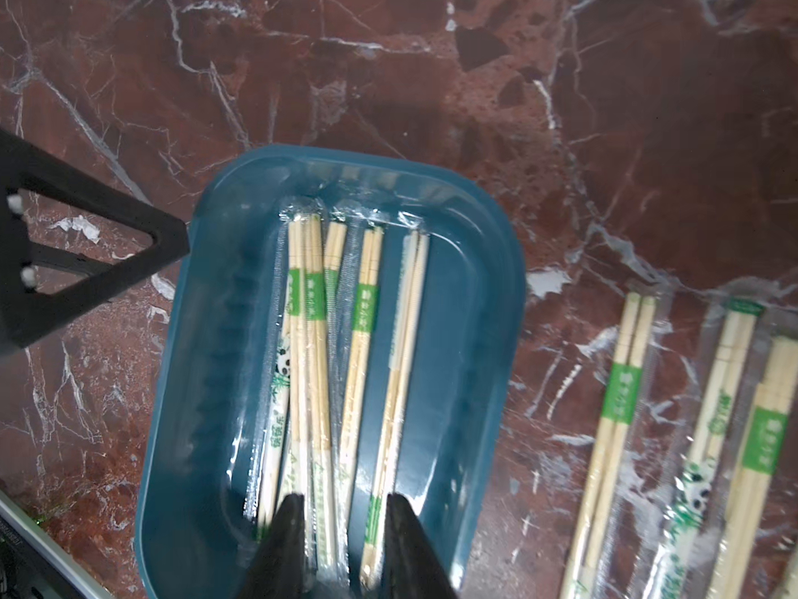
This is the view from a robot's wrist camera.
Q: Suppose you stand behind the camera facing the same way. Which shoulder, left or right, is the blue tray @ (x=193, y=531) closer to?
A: left
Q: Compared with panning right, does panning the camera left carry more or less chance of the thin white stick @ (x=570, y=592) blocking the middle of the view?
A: less
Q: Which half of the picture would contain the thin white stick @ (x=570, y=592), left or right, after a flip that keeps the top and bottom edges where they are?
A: left
